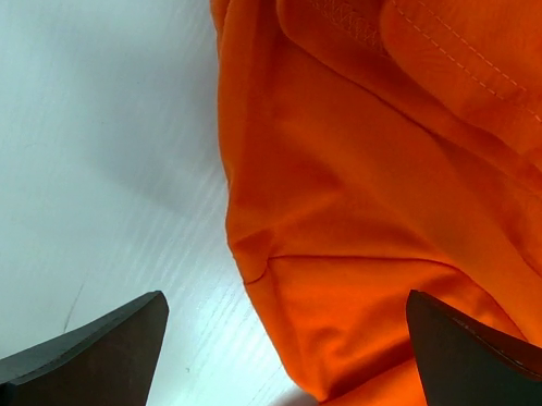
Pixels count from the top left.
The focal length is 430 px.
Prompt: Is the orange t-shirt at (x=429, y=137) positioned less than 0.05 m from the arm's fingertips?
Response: Nope.

